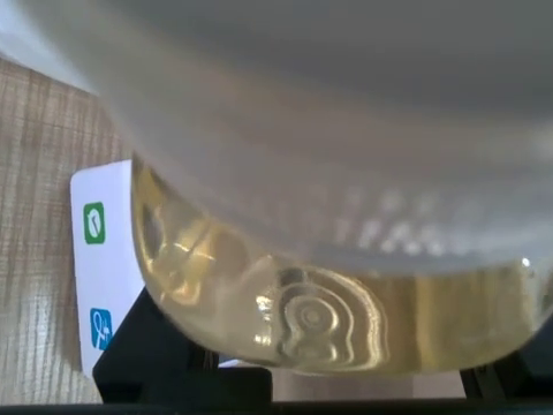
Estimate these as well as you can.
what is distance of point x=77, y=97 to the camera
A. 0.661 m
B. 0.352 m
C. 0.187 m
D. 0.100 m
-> C
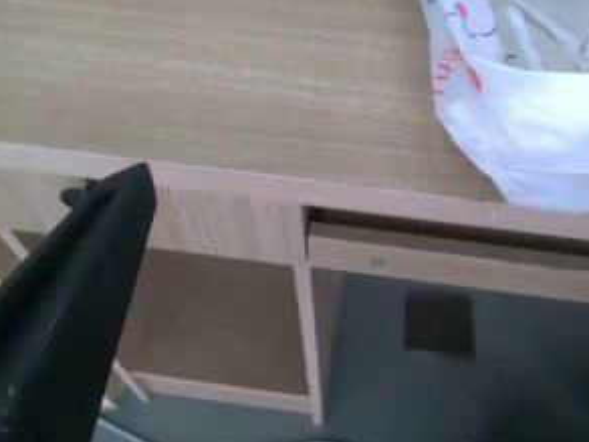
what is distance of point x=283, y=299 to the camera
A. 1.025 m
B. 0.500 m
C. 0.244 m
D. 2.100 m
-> A
